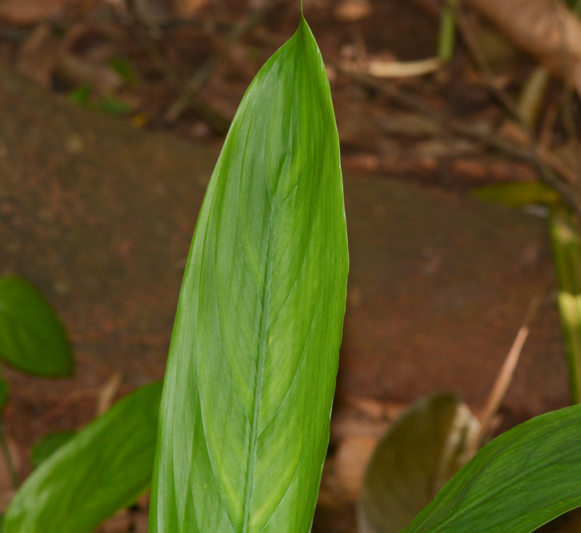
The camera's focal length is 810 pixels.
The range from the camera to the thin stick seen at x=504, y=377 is 14.0 in.
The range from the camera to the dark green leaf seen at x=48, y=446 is 14.7 in.
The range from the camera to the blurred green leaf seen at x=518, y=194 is 17.5 in.
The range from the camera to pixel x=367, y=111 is 20.9 in.
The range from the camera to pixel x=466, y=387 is 15.4 in.
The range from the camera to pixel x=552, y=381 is 15.1 in.
